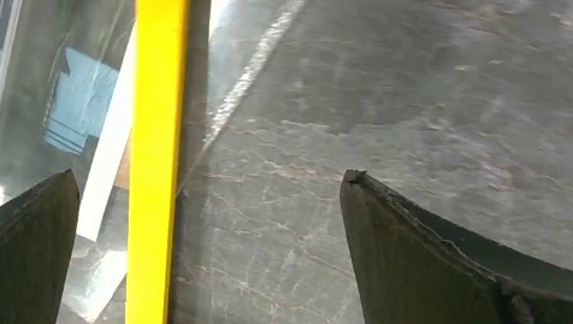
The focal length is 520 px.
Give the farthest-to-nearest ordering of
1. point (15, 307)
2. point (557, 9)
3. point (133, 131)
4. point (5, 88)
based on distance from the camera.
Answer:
point (5, 88)
point (133, 131)
point (557, 9)
point (15, 307)

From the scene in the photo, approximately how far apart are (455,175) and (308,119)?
0.215ft

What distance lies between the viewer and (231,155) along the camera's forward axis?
24.7 centimetres

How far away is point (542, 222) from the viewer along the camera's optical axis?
0.233 m

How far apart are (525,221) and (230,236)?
0.131 meters

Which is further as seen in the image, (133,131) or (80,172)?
(80,172)

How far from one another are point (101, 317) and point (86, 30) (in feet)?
0.544

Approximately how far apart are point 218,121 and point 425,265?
0.529ft

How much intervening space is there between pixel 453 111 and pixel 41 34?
0.193 meters

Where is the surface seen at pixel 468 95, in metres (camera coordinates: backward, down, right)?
(-0.220, -0.027, 0.072)

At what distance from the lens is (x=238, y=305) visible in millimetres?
277

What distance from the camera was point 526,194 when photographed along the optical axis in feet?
0.755

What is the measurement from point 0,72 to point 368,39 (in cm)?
18.5

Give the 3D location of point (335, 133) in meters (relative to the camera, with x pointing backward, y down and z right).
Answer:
(-0.235, -0.013, 0.021)

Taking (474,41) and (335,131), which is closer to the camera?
(474,41)

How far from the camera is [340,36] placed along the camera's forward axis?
8.65 inches

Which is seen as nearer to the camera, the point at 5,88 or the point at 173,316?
the point at 5,88

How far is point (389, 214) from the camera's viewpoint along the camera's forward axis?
0.114 metres

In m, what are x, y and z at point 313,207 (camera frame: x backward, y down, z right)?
(-0.250, 0.021, 0.012)

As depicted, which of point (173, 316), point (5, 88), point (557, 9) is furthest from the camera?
point (173, 316)

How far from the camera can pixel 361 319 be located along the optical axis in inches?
10.45

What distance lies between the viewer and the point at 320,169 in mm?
242

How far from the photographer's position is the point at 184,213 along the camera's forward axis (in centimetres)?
26.3
